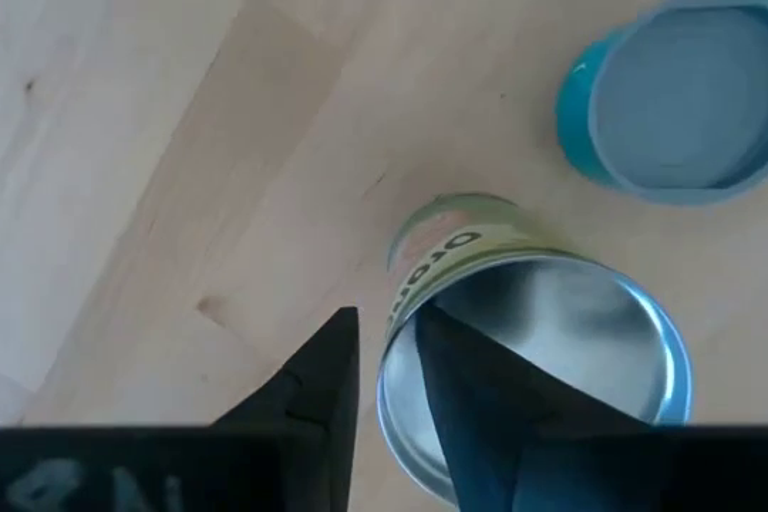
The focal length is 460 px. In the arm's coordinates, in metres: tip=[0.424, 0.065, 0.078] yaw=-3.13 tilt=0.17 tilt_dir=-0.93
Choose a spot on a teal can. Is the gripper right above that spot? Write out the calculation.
Teal can: pixel (677, 107)
Where the gripper would land: (385, 333)
Error right in the picture ≈ 0.091 m
Error up in the picture ≈ 0.056 m
Picture right, in the arm's axes = (cos(yaw), sin(yaw)) = (cos(-3.13), sin(-3.13)) = (-1.000, -0.012)
Picture up, in the arm's axes = (-sin(yaw), cos(yaw)) = (0.012, -1.000)
Move = error right · picture right + error up · picture up = 0.091 · (-1.000, -0.012) + 0.056 · (0.012, -1.000) = (-0.090, -0.057) m
Goal = tip + move = (0.424, 0.065) + (-0.090, -0.057) = (0.334, 0.008) m
Distance to move = √((-0.090)² + (-0.057)²) = 0.107 m
Lined up (within 0.02 m)? 0.107 ≥ 0.02, so no
